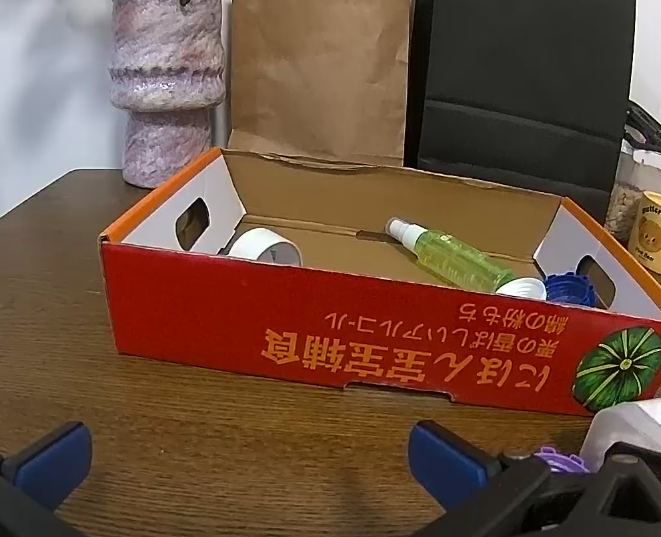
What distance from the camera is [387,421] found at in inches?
9.57

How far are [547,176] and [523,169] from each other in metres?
0.033

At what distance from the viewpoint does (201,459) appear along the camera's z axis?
20.5 cm

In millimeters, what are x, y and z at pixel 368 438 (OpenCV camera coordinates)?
(20, 81, 230)

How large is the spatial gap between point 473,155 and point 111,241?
0.410 meters

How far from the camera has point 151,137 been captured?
1.679ft

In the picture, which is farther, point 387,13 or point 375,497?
point 387,13

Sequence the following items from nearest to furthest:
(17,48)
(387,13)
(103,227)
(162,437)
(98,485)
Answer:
(98,485) < (162,437) < (103,227) < (387,13) < (17,48)

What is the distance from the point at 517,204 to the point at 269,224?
0.233 m

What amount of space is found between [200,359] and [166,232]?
91 mm

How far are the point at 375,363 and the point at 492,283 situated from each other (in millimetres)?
147

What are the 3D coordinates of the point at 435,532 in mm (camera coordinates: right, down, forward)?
(18, 41, 70)

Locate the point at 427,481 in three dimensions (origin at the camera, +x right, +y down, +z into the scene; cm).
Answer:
(2.8, 5.7, 12.7)

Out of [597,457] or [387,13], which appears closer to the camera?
[597,457]

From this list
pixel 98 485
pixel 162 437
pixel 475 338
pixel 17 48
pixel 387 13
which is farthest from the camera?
pixel 17 48

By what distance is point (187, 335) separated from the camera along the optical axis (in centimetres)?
25.2

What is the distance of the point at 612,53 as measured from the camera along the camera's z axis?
1.543 feet

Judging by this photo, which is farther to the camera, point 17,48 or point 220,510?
point 17,48

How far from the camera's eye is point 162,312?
24.6cm

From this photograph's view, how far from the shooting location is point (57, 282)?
0.326m

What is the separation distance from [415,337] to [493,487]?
15.6 centimetres

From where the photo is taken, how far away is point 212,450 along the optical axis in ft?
0.690

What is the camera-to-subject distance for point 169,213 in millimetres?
311
